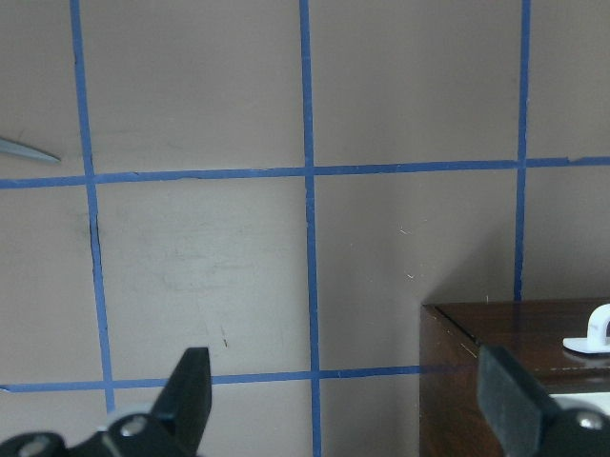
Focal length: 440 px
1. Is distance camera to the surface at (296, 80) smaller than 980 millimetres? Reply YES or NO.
YES
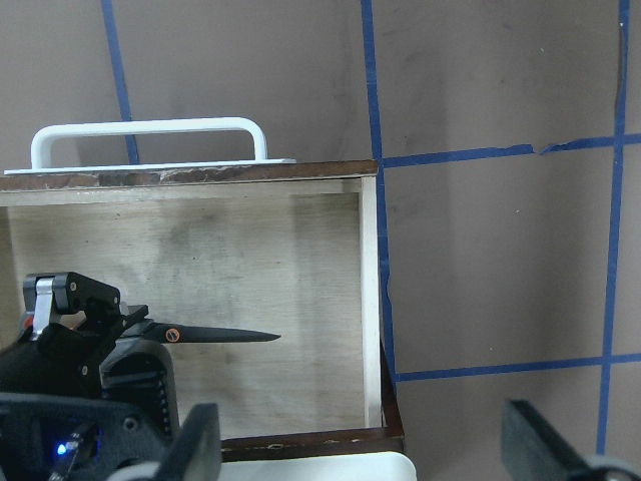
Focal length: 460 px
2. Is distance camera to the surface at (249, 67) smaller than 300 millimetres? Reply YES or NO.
NO
